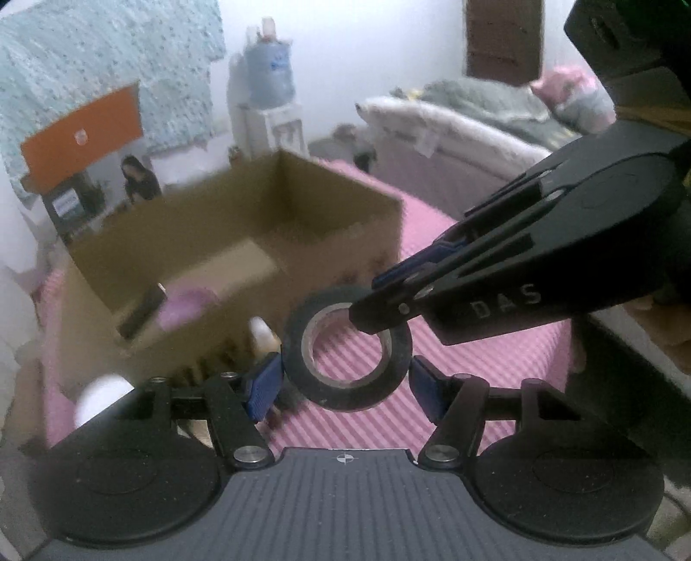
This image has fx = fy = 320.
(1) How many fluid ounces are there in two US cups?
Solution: There are 16 fluid ounces in two US cups.
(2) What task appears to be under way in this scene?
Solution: Small items seem to be being moved into or out of an open box on a table.
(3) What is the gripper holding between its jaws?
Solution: A black ring-shaped roll, like tape
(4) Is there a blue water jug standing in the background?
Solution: Yes, on a white stand
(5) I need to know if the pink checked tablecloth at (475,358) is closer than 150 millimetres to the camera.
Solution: No
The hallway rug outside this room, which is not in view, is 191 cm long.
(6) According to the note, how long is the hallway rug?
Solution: The hallway rug is 191 cm long.
